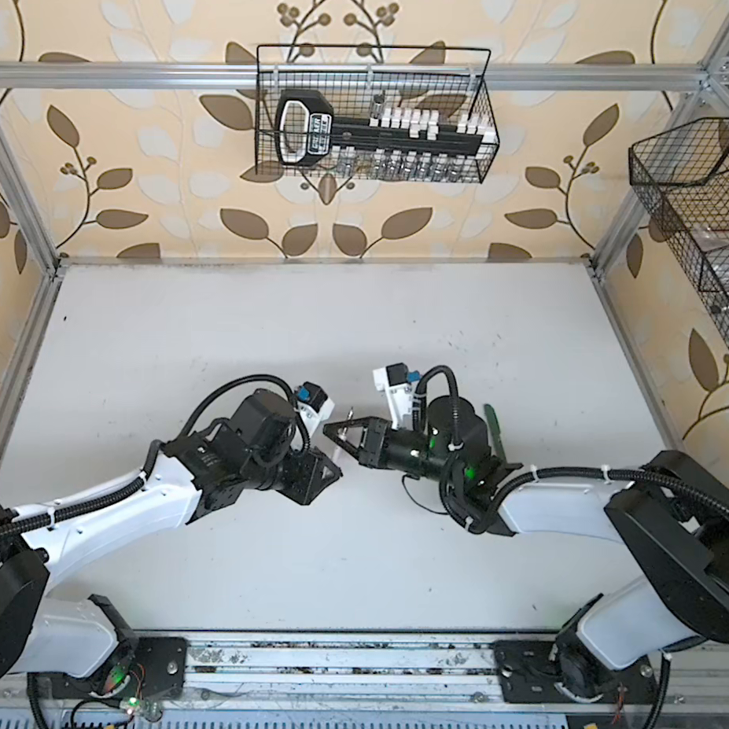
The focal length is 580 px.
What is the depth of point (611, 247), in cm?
119.1
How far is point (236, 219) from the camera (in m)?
1.182
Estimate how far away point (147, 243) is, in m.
1.240
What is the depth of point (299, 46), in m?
0.911
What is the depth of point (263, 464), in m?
0.675
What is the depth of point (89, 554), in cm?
48.6
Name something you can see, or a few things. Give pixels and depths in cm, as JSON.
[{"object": "black tool in basket", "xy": [307, 133], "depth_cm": 85.4}, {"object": "aluminium base rail", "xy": [245, 692], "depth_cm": 73.8}]
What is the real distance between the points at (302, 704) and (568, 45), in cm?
101.9
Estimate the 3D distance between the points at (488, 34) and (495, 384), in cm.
57.8
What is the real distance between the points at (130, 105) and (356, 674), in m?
0.937
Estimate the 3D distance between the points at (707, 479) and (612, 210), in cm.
81.1
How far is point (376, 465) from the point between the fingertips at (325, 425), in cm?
11.0
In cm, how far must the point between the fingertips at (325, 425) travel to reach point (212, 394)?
17.6
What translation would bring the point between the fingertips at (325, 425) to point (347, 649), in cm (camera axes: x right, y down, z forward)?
2.5, 28.6, -6.7
